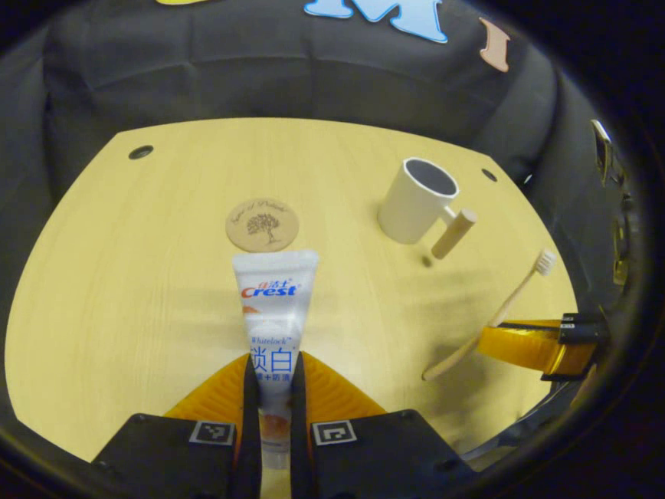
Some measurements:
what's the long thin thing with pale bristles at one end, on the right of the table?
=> It's a toothbrush with a light tan handle.
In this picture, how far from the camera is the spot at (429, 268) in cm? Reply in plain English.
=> Estimated at 34.6 cm.
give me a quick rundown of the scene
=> A gripper with orange fingers is at a light wood-look table, with a tube of Crest toothpaste between its jaws. A round coaster, a white mug and a toothbrush are also on the table, and another orange gripper finger reaches in from the right near the toothbrush. Dark fabric hangs behind the table with some colorful letters on it.
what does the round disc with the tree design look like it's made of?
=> Wood or cork
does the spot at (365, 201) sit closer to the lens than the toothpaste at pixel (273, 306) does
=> No
